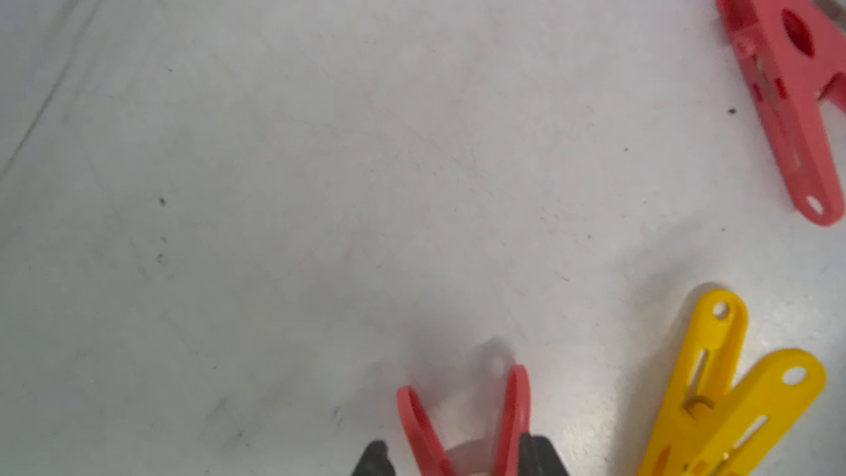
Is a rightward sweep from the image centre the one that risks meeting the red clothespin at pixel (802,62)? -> yes
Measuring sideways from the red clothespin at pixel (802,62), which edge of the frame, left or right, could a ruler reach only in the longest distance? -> left
